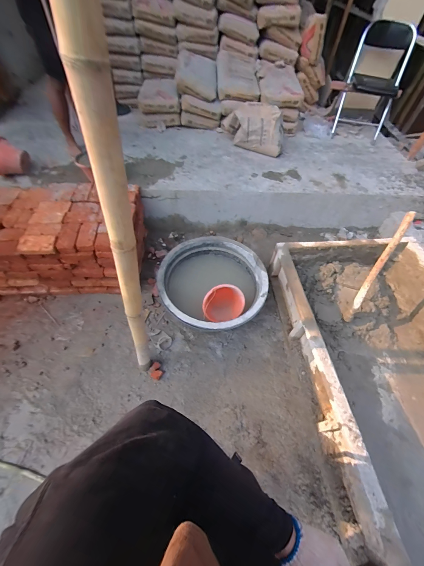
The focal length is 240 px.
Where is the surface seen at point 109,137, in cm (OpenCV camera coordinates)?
(-19.5, -27.8, 46.2)

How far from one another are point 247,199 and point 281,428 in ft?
5.546

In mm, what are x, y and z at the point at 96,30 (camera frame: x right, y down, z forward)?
(-168, -369, 353)

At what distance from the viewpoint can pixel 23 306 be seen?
5.872 feet

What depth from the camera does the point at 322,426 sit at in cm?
117.3

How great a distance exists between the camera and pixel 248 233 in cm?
227.1

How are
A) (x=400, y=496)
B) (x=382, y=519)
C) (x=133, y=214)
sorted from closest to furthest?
(x=382, y=519)
(x=400, y=496)
(x=133, y=214)

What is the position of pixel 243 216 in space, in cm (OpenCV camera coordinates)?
(28.6, -60.1, 219.2)

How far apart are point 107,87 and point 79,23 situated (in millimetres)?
77

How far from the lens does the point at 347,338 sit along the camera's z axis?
1598mm

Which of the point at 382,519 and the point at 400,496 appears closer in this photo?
the point at 382,519

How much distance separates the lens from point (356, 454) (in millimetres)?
945

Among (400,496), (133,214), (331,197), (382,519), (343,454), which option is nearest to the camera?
(382,519)

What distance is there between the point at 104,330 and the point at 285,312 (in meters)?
1.255

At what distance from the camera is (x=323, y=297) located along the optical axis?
5.618 ft

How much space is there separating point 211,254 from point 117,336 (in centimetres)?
91.5

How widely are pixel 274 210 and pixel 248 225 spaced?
0.254 metres

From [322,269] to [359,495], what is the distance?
127.7cm

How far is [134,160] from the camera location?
6.995ft

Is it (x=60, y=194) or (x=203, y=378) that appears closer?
(x=203, y=378)

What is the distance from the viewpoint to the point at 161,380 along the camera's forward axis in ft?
4.854

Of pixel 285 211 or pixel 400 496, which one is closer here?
pixel 400 496

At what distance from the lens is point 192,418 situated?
4.415 feet
